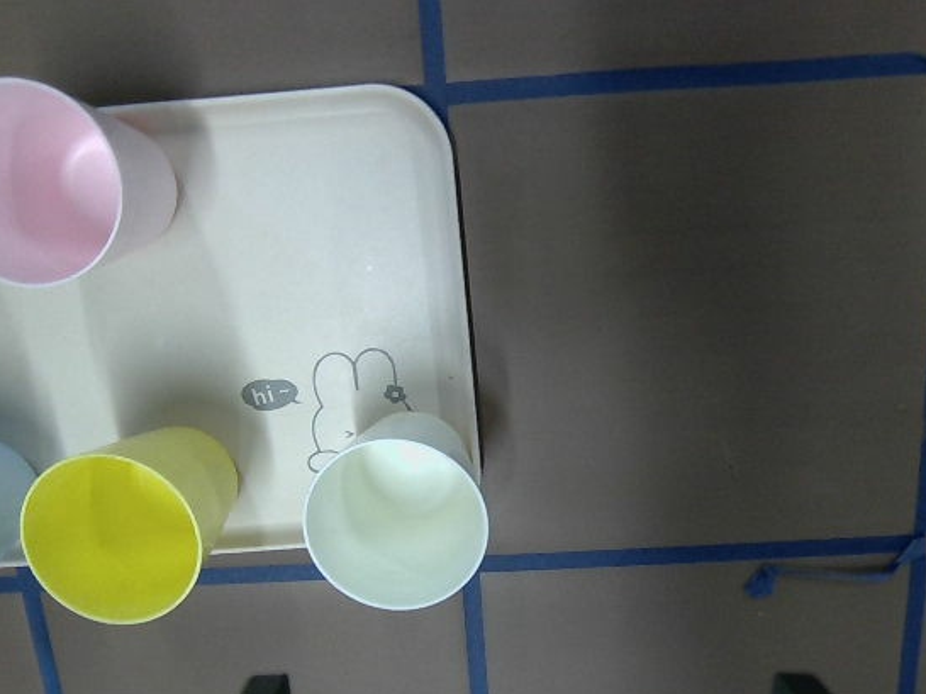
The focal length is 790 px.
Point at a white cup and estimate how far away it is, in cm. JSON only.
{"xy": [396, 514], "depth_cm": 40.7}
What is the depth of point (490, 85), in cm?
36.1
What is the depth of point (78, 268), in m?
0.31
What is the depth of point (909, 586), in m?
0.42
